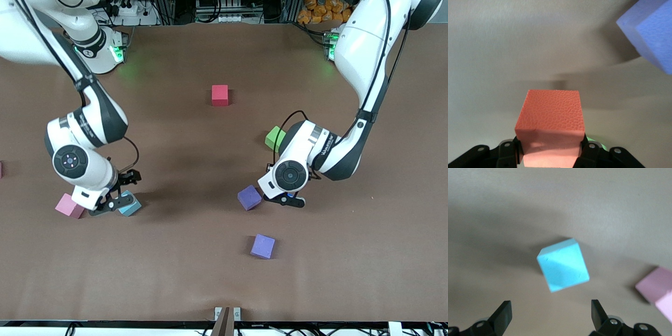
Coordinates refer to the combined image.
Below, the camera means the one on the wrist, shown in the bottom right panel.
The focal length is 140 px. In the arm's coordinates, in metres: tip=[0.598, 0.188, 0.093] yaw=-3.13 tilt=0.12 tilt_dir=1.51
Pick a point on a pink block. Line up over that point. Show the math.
Pink block: at (656, 289)
Where the gripper would land: (553, 288)
Error right in the image ≈ 0.174 m
Error up in the image ≈ -0.019 m
Image right, in the arm's axes = (cos(yaw), sin(yaw)) = (cos(-3.13), sin(-3.13)) = (-1.000, -0.012)
Image up, in the arm's axes = (-sin(yaw), cos(yaw)) = (0.012, -1.000)
Move = error right × image right + error up × image up = 0.174 × (-1.000, -0.012) + (-0.019) × (0.012, -1.000) = (-0.174, 0.017) m
Target = tip + move = (0.598, 0.188) + (-0.174, 0.017) = (0.424, 0.205) m
Length of the move = √((-0.174)² + 0.017²) = 0.175 m
Lined up before moving (within 0.02 m)? 0.175 ≥ 0.02, so no
